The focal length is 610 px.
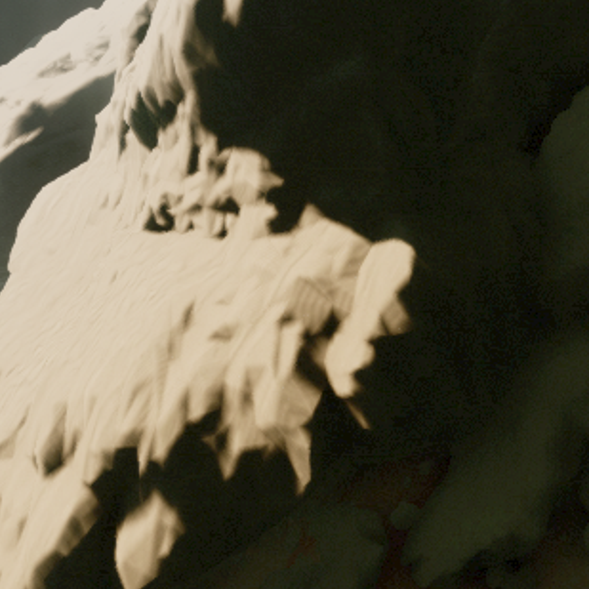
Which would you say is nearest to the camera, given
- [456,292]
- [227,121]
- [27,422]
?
[456,292]

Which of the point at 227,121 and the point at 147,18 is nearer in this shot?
the point at 227,121

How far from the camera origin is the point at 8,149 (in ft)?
151

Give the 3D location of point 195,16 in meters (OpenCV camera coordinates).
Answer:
(-2.00, -5.61, 11.74)

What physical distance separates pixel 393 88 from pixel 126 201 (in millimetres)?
10210

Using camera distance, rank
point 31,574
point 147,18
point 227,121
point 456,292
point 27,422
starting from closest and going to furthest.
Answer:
point 456,292 < point 227,121 < point 31,574 < point 27,422 < point 147,18

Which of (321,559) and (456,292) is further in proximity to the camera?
(321,559)

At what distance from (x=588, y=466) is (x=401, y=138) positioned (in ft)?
22.7

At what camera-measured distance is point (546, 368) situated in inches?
473

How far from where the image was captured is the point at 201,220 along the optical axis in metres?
14.2

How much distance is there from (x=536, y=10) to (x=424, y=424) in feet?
41.8

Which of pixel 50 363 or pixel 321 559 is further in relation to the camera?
pixel 50 363

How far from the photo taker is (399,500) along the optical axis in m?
12.6

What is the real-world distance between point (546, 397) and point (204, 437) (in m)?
6.29

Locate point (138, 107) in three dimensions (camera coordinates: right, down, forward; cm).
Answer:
(-414, -507, 1627)

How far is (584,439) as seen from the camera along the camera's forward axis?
36.2 ft

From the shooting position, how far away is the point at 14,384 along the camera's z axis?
17.4 m

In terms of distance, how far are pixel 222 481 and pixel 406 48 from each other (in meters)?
8.95

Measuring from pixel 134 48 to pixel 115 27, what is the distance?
3446 centimetres

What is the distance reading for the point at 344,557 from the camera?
12.6 meters

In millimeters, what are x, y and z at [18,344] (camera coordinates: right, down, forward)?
(-7880, 1172, 19499)

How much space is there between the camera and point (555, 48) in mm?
16281

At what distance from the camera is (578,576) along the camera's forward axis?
416 inches
